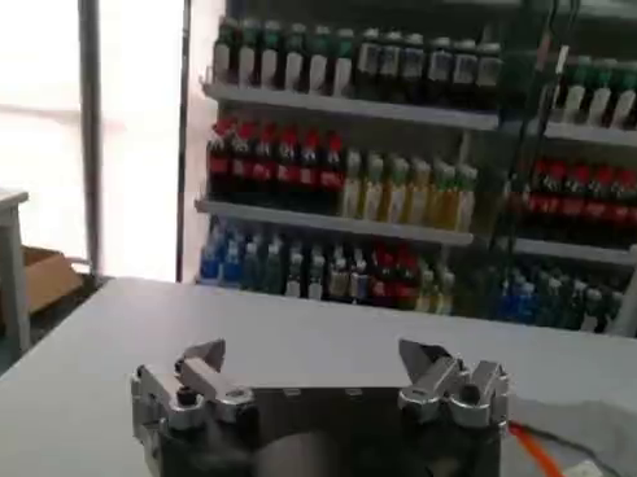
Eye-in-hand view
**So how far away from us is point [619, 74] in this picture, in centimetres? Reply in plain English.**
Point [619, 74] appears at a camera distance of 131.6 cm.

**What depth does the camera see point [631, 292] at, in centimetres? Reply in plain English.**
The range from the camera to point [631, 292] is 127.4 cm.

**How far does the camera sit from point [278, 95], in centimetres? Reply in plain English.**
Point [278, 95] appears at a camera distance of 128.1 cm.

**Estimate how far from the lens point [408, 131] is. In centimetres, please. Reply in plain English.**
Point [408, 131] appears at a camera distance of 166.3 cm.

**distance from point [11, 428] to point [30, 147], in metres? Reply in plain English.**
A string stretched from point [11, 428] to point [30, 147] would measure 2.078 m.

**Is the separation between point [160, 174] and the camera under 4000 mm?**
Yes.

